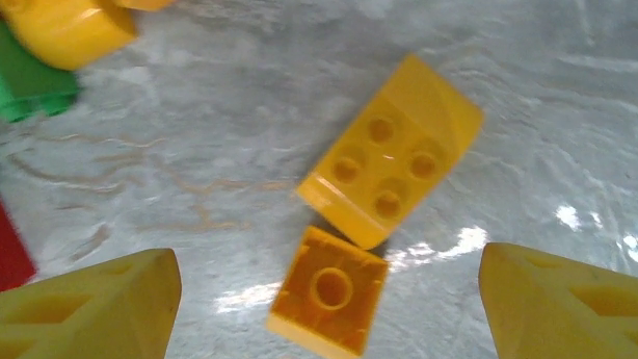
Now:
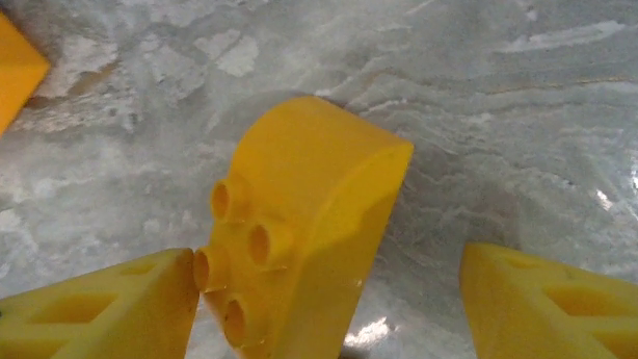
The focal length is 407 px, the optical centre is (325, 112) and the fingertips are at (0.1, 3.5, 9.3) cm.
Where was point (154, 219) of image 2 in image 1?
[266, 106]
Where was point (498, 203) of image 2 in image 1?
[524, 161]
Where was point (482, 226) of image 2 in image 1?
[508, 174]
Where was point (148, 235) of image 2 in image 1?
[257, 116]
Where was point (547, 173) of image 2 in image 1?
[563, 150]
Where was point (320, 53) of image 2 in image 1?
[436, 22]
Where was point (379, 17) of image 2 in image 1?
[488, 10]
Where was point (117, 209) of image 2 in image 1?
[238, 91]
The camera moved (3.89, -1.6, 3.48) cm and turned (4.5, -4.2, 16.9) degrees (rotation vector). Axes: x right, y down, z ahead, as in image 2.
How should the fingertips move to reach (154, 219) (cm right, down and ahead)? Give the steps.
In image 1: (266, 106)
Lens distortion: small
Corrected for the turn = (266, 106) rotated by (-4.5, 4.2, -16.9) degrees = (301, 150)
Shift in x = 301 - 154 = 147 px
Pixels from centre = 301 - 325 = -24 px
Depth = (focal length * move right - pixels from centre * move ahead) / shift = (407 * 3.89 - (-24) * 3.48) / 147 = (1583.23 - (-83.52)) / 147 = 1666.75 / 147 = 11.3 cm
Right of the camera = (x - centre x) * depth / focal length = (154 - 325) * 11.3 / 407 = -4.7 cm
Down from the camera = (y - centre y) * depth / focal length = (219 - 112) * 11.3 / 407 = 3.0 cm
Offset = (right, down, depth) - fingertips = (-4.7, 3.0, 11.3) - (0.1, 3.5, 9.3) = (-4.8, -0.5, 2.0) cm
Between the fingers? no
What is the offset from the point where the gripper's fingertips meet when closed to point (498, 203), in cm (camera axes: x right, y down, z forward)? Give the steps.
In image 1: (524, 161)
Lens distortion: small
Corrected for the turn = (524, 161) rotated by (-4.5, 4.2, -16.9) degrees = (574, 128)
Shift in x = 574 - 498 = 76 px
Pixels from centre = 574 - 325 = 249 px
Depth = (focal length * move right - pixels from centre * move ahead) / shift = (407 * 3.89 - 249 * 3.48) / 76 = (1583.23 - 866.52) / 76 = 716.71 / 76 = 9.4 cm
Right of the camera = (x - centre x) * depth / focal length = (498 - 325) * 9.4 / 407 = 4.0 cm
Down from the camera = (y - centre y) * depth / focal length = (203 - 112) * 9.4 / 407 = 2.1 cm
Offset = (right, down, depth) - fingertips = (4.0, 2.1, 9.4) - (0.1, 3.5, 9.3) = (3.9, -1.4, 0.1) cm
Between the fingers? maybe
